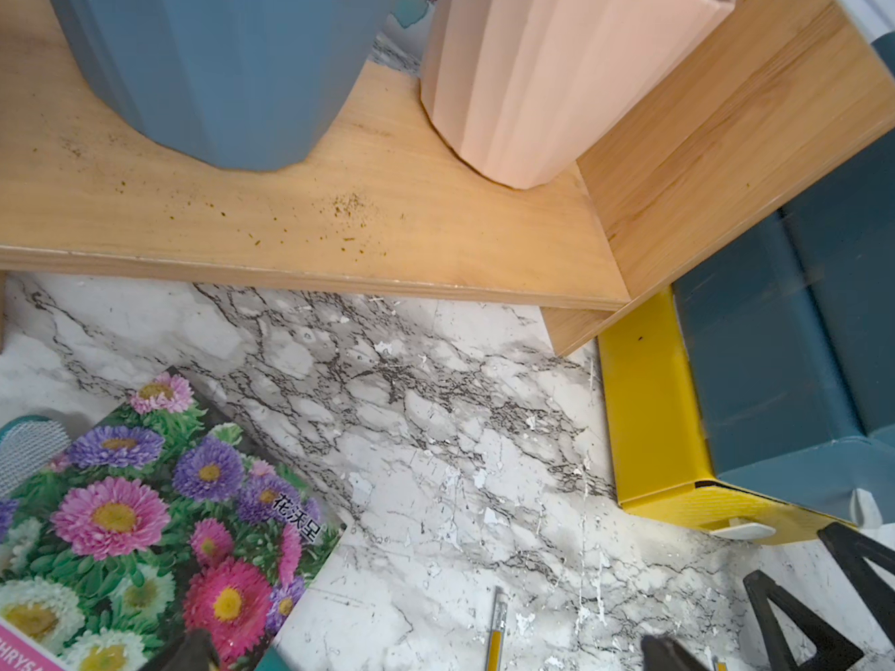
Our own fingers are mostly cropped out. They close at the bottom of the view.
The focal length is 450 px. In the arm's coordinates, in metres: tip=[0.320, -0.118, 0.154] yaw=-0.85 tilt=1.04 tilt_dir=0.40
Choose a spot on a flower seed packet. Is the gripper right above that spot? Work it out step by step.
Flower seed packet: pixel (163, 535)
Where the gripper would land: (281, 660)
Offset right in the image: about -0.056 m
Offset up in the image: about 0.042 m
Image right, in the arm's axes = (cos(yaw), sin(yaw)) = (cos(-0.85), sin(-0.85)) = (0.660, -0.751)
Image up, in the arm's axes = (-sin(yaw), cos(yaw)) = (0.751, 0.660)
Move = offset right * image right + offset up * image up = -0.056 * (0.660, -0.751) + 0.042 * (0.751, 0.660) = (-0.005, 0.070) m
Target = tip + move = (0.320, -0.118) + (-0.005, 0.070) = (0.315, -0.048) m
Length of the move = sqrt((-0.005)^2 + 0.070^2) = 0.070 m
Lined up (within 0.02 m)? 0.070 >= 0.02, so no
